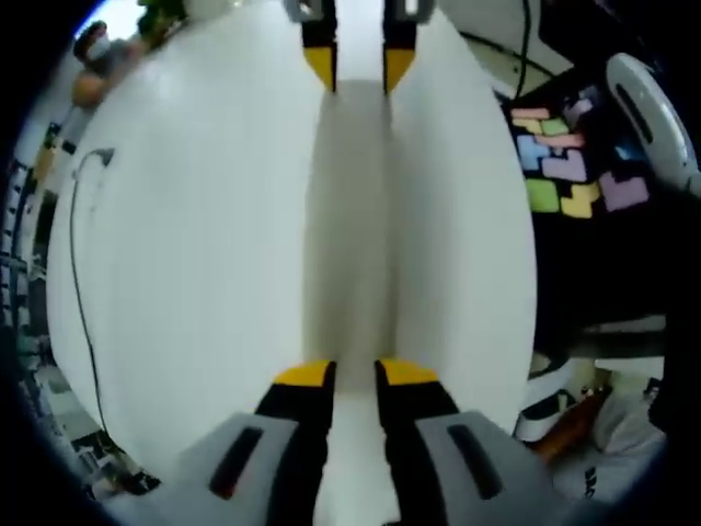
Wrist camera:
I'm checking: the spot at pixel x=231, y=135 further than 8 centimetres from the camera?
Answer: Yes
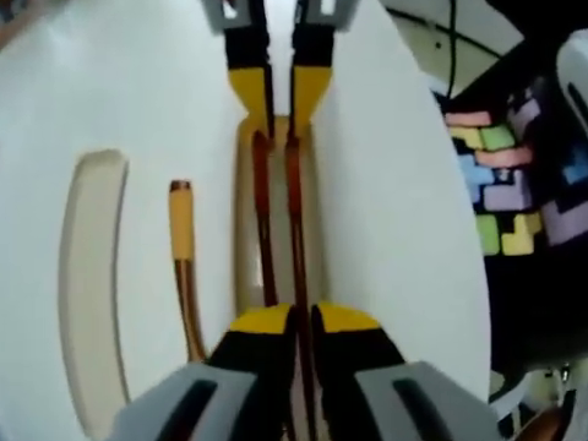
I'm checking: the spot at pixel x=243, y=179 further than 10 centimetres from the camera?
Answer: Yes
